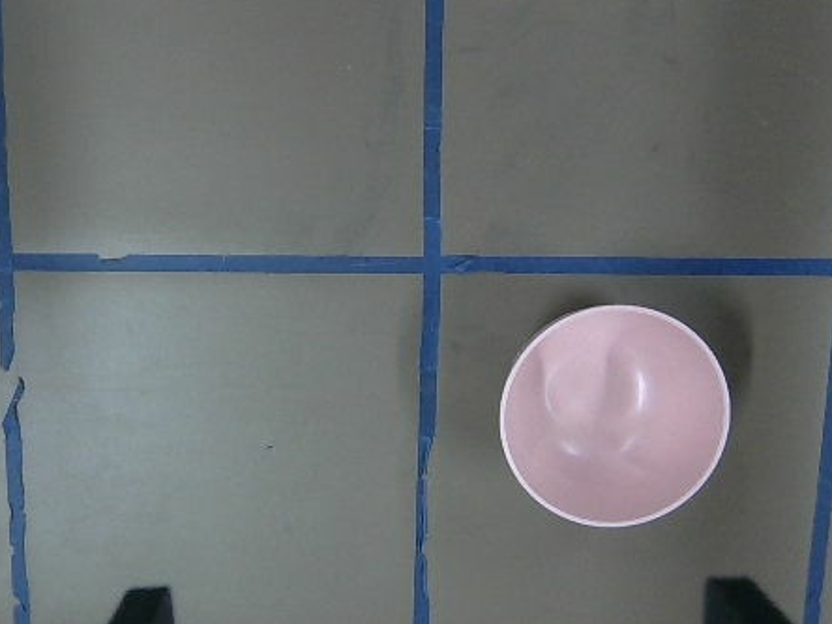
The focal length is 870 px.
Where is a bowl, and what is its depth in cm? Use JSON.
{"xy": [617, 403], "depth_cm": 50.4}
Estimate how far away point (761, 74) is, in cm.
47.5
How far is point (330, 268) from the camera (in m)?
0.495
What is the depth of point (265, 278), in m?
0.495
